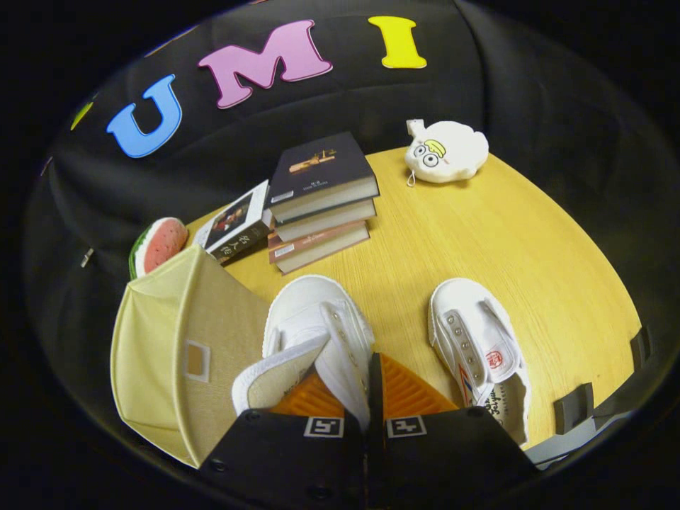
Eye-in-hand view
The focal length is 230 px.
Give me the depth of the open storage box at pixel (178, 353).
Approx. 0.130 m.
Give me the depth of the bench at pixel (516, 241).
Approx. 0.277 m.
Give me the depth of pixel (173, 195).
Approx. 0.641 m.
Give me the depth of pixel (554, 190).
Approx. 0.537 m.
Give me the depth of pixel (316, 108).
Approx. 0.559 m.
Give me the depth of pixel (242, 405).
Approx. 0.072 m.
